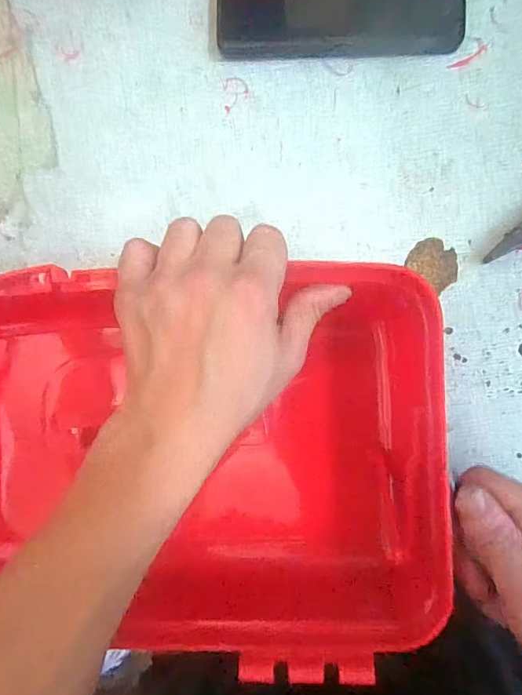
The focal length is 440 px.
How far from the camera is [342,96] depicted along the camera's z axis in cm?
30.6

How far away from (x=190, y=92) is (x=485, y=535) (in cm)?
33.8

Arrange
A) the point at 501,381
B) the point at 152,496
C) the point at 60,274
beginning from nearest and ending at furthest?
the point at 152,496 < the point at 60,274 < the point at 501,381

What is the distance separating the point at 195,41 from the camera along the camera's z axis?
31.9 cm

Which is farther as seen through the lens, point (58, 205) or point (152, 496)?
point (58, 205)

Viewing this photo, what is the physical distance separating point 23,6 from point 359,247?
0.308 meters

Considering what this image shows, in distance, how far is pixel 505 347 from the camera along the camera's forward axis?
287 mm

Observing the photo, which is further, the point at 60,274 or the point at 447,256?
the point at 447,256

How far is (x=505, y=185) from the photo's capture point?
0.290 meters

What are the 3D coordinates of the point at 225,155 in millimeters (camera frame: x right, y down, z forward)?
(-25, -137, 315)

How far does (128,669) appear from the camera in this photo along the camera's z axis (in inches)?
16.42

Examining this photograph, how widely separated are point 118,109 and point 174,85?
0.045m

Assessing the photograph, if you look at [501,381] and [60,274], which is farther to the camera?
[501,381]

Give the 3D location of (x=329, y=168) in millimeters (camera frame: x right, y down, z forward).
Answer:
(48, -126, 307)

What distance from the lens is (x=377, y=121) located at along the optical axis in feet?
0.990

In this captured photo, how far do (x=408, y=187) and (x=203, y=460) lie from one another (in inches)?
8.93

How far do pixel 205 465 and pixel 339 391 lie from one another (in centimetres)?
12.7

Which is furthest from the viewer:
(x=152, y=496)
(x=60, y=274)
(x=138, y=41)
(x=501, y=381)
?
(x=138, y=41)

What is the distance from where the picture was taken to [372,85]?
0.303m

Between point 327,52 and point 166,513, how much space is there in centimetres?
31.6

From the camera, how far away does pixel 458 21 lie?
0.289 m

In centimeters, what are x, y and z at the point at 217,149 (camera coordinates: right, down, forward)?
(-3.1, -14.2, 31.6)

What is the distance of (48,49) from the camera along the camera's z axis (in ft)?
1.089
